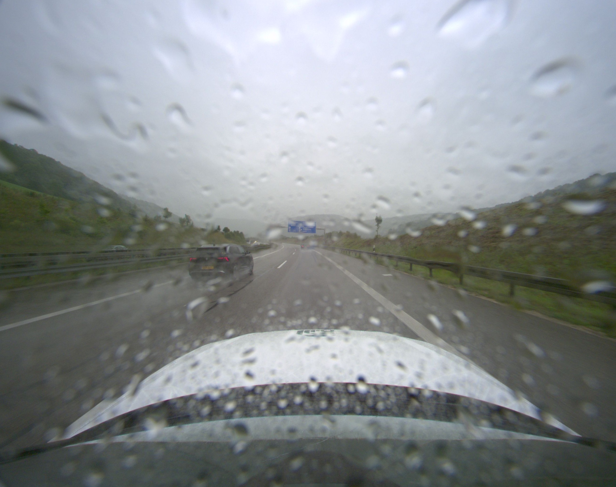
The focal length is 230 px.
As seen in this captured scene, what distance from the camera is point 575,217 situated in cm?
1038

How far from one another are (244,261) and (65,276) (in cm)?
769

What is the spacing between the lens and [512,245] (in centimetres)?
1140

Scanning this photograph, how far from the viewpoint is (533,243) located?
10476 millimetres

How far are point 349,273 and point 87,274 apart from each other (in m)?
12.7

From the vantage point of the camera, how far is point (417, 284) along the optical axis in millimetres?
7894

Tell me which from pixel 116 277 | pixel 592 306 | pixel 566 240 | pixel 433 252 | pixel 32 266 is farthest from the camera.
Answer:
pixel 433 252

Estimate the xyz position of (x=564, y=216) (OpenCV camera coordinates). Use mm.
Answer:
(11949, -1174, 10936)

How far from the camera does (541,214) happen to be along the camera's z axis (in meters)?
12.5

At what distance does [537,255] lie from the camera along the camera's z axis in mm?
9555

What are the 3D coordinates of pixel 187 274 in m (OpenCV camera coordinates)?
(-4.19, 1.08, 7.71)

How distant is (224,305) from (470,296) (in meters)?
6.35

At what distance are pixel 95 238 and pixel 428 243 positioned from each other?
4936cm

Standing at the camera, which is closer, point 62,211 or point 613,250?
point 613,250

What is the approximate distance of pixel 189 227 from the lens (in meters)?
7.76

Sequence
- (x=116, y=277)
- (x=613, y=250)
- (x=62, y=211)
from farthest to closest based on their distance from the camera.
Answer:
(x=62, y=211) → (x=116, y=277) → (x=613, y=250)

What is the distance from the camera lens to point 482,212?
64.1 ft

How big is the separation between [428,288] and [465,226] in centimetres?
1359

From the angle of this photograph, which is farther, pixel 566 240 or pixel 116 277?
pixel 116 277

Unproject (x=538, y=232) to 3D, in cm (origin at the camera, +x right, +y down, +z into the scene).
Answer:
(1100, -46, 1122)

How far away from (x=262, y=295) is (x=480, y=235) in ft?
47.9

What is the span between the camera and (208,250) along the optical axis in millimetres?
7944
